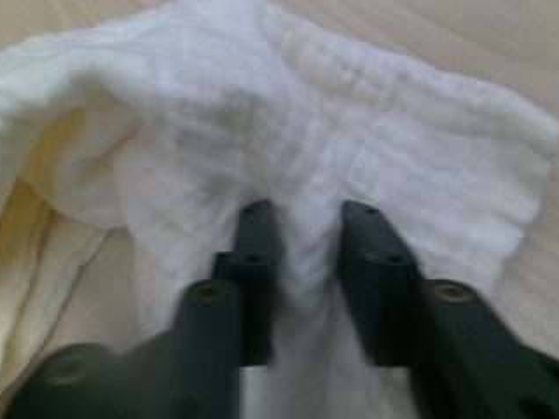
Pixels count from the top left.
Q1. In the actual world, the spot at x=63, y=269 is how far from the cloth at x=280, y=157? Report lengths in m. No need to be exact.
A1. 0.08

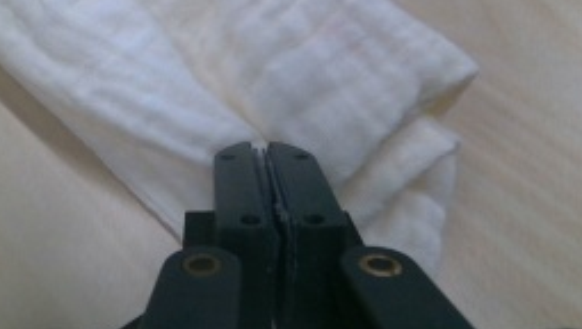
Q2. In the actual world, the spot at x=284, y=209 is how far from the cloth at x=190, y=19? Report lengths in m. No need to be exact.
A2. 0.07

